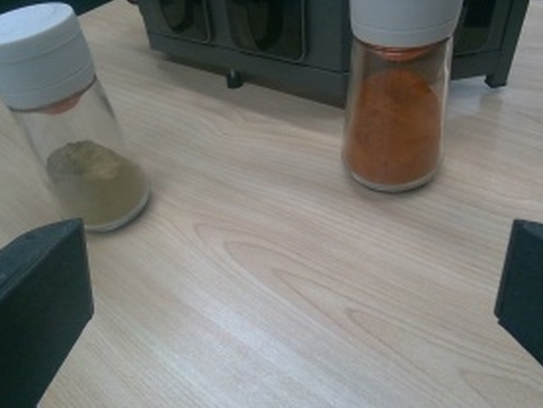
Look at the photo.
Question: How wide does the jar @ (28, 44) measure? Tell me briefly.
Answer: To grasp the jar @ (28, 44), the gripper must open about 5.2 centimetres.

Question: How far away does the jar @ (28, 44) sit from the point where this was shot? Tell me briefly.
Answer: The jar @ (28, 44) is at a depth of 21.1 centimetres.

Question: The jar @ (28, 44): how long? Tell me briefly.
Answer: The actual length of the jar @ (28, 44) is close to 14.0 centimetres.

